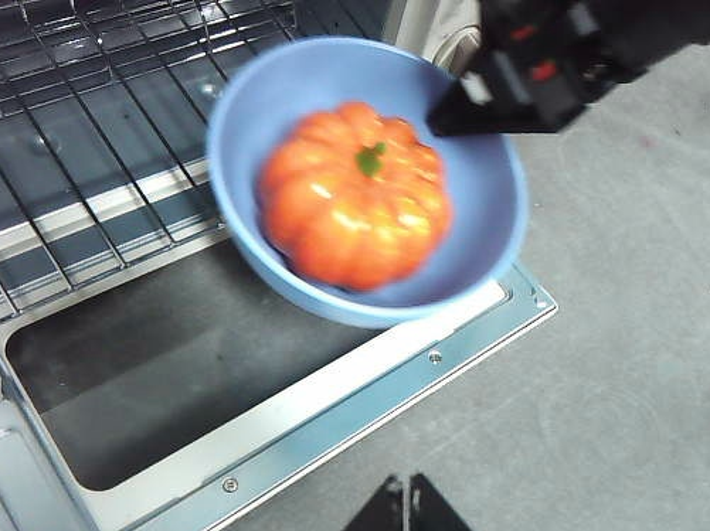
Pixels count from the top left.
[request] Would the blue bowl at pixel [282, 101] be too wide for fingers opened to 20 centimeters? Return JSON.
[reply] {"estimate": false}
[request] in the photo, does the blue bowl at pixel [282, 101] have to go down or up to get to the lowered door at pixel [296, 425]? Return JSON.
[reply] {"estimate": "down"}
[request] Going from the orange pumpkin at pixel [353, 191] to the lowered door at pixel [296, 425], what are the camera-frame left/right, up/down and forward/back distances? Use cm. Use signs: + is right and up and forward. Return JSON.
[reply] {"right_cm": -2.9, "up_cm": -10.7, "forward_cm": 2.4}
